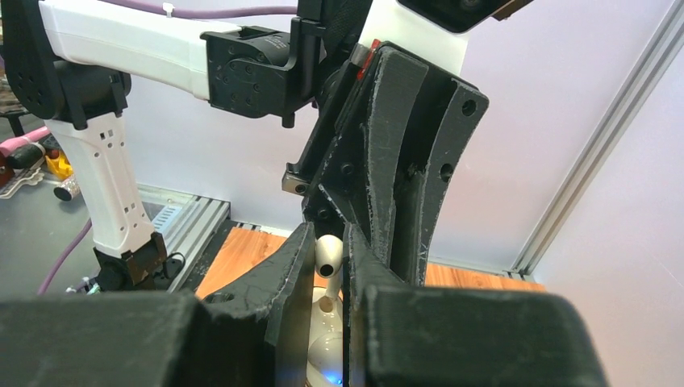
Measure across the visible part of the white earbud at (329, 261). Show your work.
Physical span ≈ 1.7 cm
Opposite edges: (329, 235), (329, 277)
Apparent span = 277 − 235 = 42 px
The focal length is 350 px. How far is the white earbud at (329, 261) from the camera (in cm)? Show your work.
Distance = focal length × physical span / apparent span = 350 × 1.7 / 42 = 14.2 cm
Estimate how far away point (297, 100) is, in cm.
26.1
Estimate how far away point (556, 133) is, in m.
0.660
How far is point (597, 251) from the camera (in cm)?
63.2
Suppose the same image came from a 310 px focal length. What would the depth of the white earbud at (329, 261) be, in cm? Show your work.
Distance = focal length × physical span / apparent span = 310 × 1.7 / 42 = 12.5 cm
